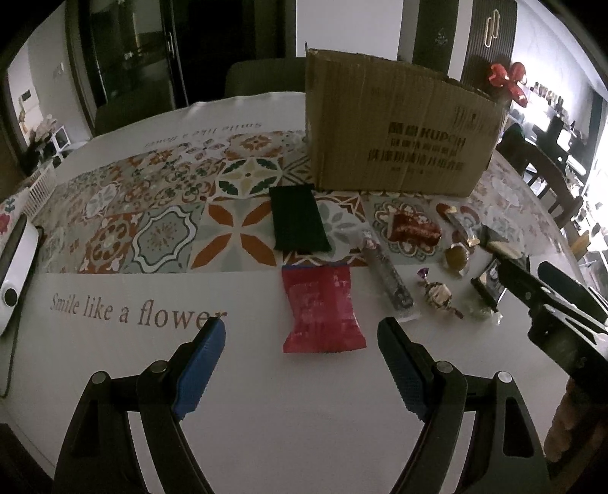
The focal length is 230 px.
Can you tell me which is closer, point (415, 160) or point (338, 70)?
point (338, 70)

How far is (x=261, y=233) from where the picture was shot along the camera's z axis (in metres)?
0.225

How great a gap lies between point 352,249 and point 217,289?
4.99 inches

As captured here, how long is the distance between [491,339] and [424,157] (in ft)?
0.662

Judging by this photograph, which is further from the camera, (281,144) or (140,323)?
(281,144)

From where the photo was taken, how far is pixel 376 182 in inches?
9.82

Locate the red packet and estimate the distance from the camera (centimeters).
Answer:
[321,310], 15.8 centimeters

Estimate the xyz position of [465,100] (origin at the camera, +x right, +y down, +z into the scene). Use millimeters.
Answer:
(166, -160, 150)

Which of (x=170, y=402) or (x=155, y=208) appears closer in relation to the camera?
(x=170, y=402)

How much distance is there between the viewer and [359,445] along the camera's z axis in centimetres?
11.8

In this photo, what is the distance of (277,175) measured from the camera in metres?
0.283

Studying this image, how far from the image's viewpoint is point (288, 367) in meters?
0.153

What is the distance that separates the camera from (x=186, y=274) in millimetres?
198

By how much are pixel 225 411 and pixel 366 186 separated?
0.261m

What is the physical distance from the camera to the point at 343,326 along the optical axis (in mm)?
153

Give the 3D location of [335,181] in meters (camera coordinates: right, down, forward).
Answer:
(0.038, -0.085, 0.248)

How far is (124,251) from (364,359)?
10.62 inches

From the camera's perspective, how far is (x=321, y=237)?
215 mm
